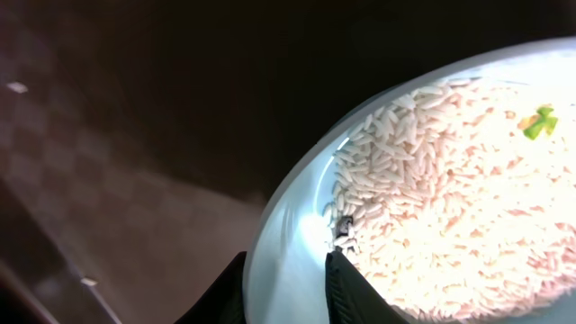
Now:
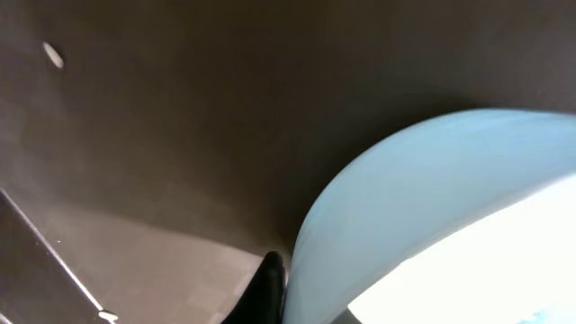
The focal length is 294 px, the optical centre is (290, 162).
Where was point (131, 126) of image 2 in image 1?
[66, 135]
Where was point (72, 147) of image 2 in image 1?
[34, 153]
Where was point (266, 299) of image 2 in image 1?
on the gripper
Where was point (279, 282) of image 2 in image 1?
on the gripper
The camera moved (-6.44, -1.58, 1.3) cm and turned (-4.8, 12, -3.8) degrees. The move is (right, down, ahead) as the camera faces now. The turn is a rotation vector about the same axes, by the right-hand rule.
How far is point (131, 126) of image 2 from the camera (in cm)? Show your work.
In image 1: (66, 135)
Lens distortion: small
Corrected for the turn = (66, 135) rotated by (4.8, -12, 3.8) degrees = (-53, 80)
Parallax in x = -53 − 131 = -184 px
Pixels from centre = -53 − 290 = -343 px
Depth = (focal length × move right − pixels from centre × move ahead) ÷ parallax = (294 × (-6.44) − (-343) × 1.3) ÷ (-184) = (-1893.36 − (-445.9)) ÷ (-184) = -1447.46 ÷ (-184) = 7.9 cm
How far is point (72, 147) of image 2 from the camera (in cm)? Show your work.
In image 1: (34, 153)
Lens distortion: small
Corrected for the turn = (34, 153) rotated by (4.8, -12, 3.8) degrees = (-102, 99)
Parallax in x = -102 − 72 = -174 px
Pixels from centre = -102 − 290 = -392 px
Depth = (focal length × move right − pixels from centre × move ahead) ÷ parallax = (294 × (-6.44) − (-392) × 1.3) ÷ (-174) = (-1893.36 − (-509.6)) ÷ (-174) = -1383.76 ÷ (-174) = 8.0 cm
